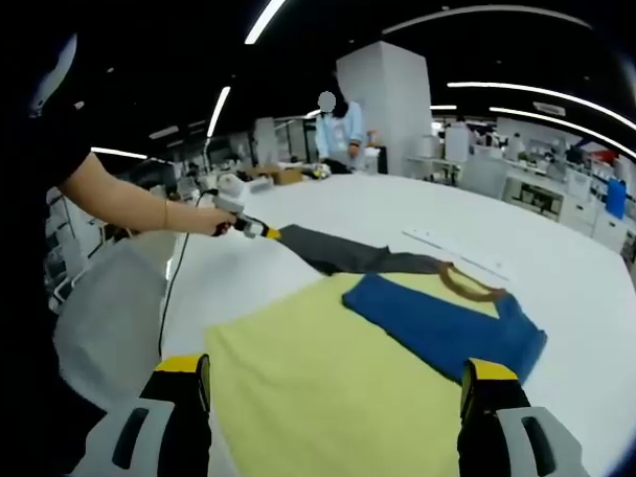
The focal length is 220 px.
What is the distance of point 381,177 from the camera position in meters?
1.26

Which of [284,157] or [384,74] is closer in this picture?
[384,74]

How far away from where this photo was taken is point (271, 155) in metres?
5.62

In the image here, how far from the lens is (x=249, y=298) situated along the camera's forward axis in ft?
1.19

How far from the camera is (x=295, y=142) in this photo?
18.656 feet

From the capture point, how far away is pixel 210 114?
14.538 feet

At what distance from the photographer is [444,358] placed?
19.6cm

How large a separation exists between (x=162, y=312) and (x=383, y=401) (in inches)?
16.43

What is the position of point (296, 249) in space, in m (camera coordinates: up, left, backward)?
(-0.025, 0.049, -0.503)

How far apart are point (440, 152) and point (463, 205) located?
2011mm

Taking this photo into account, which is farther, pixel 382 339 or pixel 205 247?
pixel 205 247

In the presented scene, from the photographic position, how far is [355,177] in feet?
4.27

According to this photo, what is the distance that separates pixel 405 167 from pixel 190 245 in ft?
9.17

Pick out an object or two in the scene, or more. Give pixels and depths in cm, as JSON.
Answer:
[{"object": "blue sleeve", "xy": [446, 322], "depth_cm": 24.4}, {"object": "shirt", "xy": [330, 408], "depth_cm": 17.3}]

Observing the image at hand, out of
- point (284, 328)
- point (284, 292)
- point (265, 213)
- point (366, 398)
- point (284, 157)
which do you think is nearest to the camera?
point (366, 398)

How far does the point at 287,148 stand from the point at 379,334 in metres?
6.14

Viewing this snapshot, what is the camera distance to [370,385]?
191 mm

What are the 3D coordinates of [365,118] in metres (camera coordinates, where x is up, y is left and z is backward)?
(1.732, -0.648, -2.799)
